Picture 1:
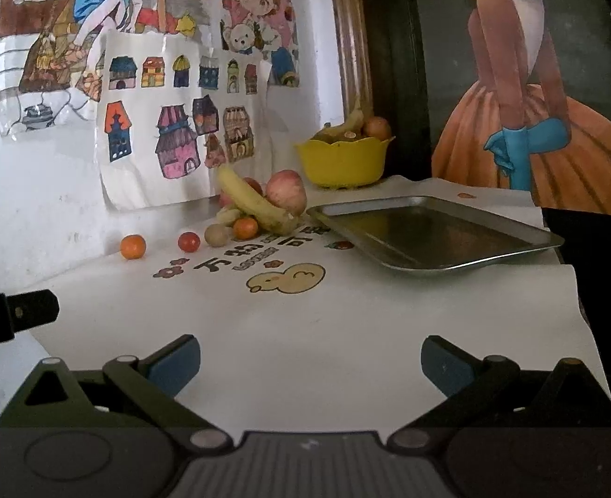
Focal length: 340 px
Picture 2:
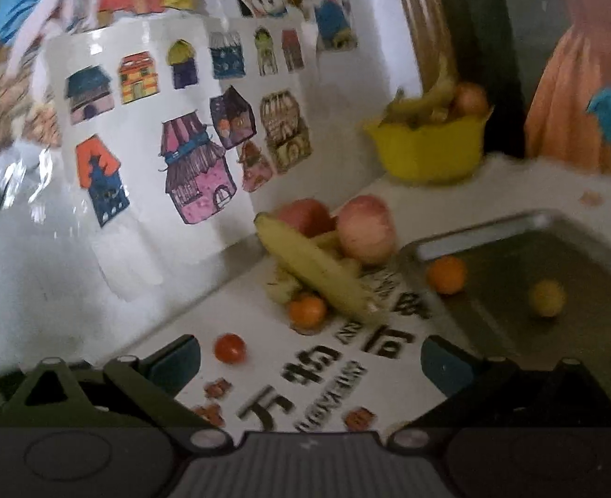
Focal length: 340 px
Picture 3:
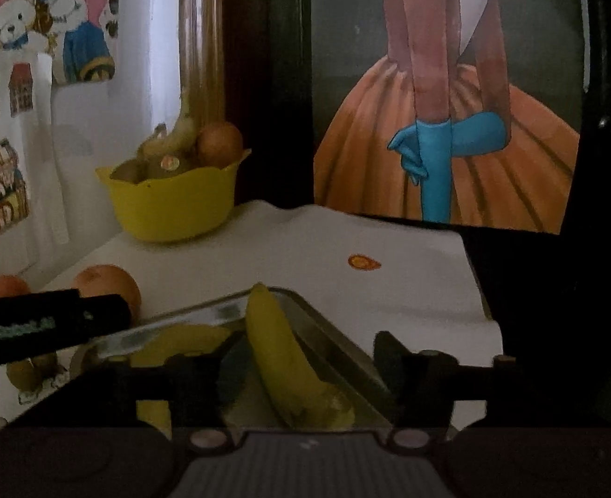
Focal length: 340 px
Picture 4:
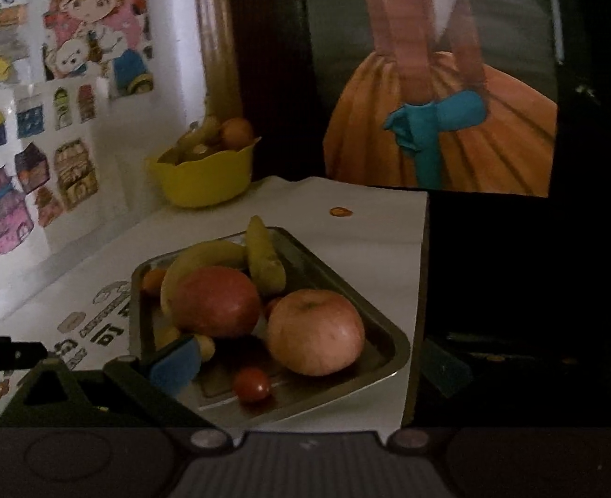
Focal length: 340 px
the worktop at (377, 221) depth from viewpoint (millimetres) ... 486
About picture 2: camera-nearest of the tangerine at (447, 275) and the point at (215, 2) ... tangerine at (447, 275)
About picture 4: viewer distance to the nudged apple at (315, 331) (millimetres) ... 218
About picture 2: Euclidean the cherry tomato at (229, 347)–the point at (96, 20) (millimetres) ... 329
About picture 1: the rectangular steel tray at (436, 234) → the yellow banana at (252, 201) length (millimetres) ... 227
